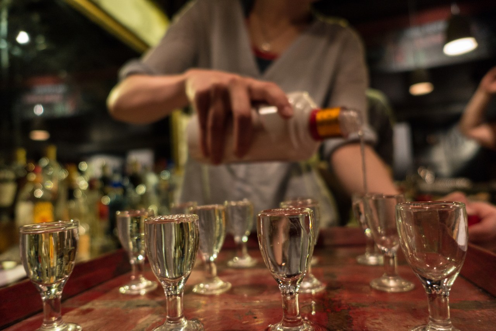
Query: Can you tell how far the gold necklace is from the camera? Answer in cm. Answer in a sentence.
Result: That's 73cm.
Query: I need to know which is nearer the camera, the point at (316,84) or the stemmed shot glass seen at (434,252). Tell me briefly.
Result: Closer: the stemmed shot glass seen at (434,252)
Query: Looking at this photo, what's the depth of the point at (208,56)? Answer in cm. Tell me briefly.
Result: 71cm.
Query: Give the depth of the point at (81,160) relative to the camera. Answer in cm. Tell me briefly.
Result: Maybe 106cm.
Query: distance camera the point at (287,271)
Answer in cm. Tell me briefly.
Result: Around 35cm.
